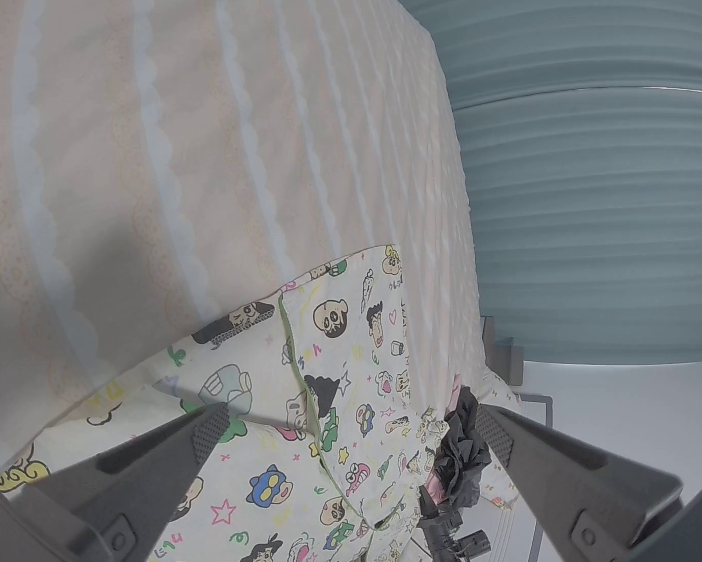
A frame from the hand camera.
more distant of the spot at [177, 475] / the spot at [519, 296] = the spot at [519, 296]
further back: the spot at [516, 285] or the spot at [419, 439] = the spot at [516, 285]
less depth (the spot at [419, 442] vs the spot at [436, 443]) = the spot at [419, 442]
Distance (the spot at [177, 475], the spot at [436, 443]) = 0.668 m
the spot at [370, 119] depth from viewpoint = 0.355 m
dist the spot at [419, 442] to the spot at [519, 296] = 1.309 m
